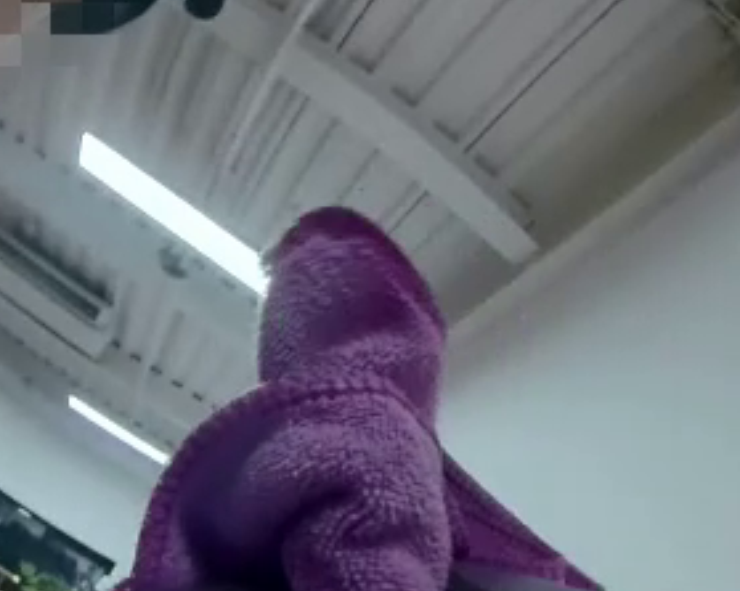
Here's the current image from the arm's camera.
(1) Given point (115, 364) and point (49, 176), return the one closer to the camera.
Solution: Point (49, 176)
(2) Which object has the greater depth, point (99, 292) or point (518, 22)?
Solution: Point (99, 292)
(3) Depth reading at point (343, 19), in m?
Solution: About 1.45 m
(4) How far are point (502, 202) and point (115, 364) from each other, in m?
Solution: About 3.49 m
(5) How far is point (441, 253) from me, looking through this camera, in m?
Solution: About 1.96 m
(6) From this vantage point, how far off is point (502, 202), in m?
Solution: About 1.63 m
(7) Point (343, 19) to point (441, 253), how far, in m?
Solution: About 1.11 m
